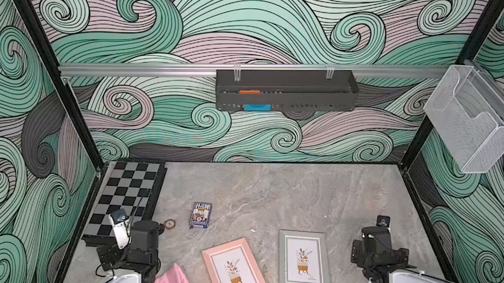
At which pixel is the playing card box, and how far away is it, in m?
(199, 219), 1.051 m
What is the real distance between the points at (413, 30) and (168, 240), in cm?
93.8
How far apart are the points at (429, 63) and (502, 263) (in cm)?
59.5
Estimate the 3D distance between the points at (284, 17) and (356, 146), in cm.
56.4
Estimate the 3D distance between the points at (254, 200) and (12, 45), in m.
0.807
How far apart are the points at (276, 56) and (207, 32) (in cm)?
21.3
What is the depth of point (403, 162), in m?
1.261
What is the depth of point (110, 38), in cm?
91.4
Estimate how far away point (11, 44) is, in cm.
80.5
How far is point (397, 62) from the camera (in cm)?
97.0
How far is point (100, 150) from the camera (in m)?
1.240
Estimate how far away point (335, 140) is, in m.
1.207
